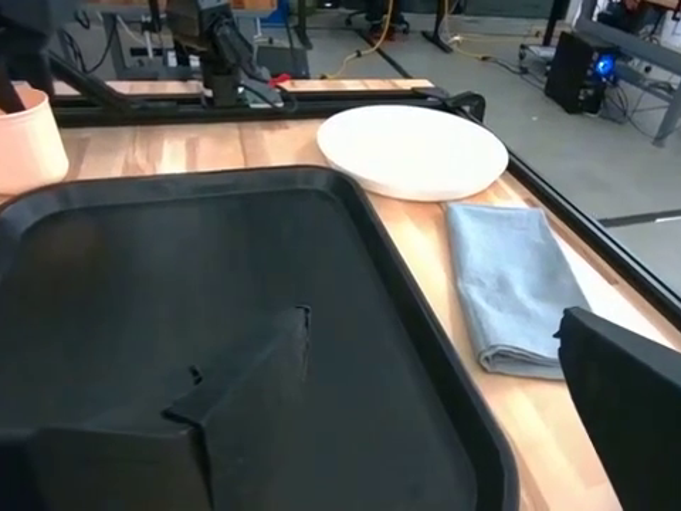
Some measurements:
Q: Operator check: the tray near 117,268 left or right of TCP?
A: The lateral correction needed for the tray near 117,268 is to the left.
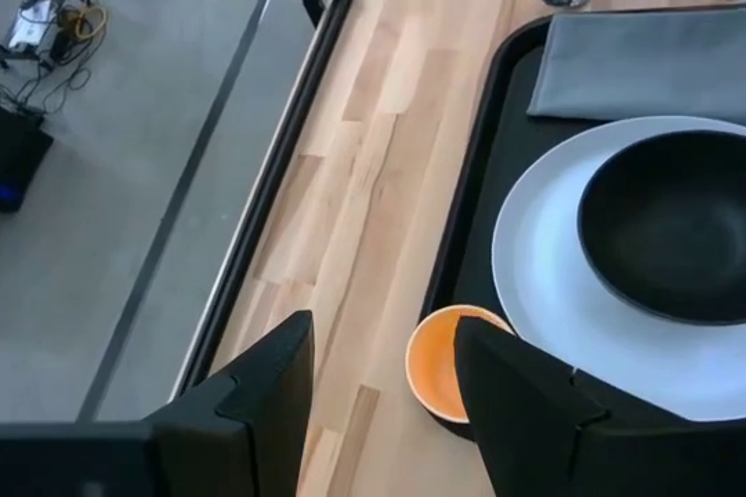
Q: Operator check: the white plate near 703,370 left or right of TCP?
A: The lateral correction needed for the white plate near 703,370 is to the right.
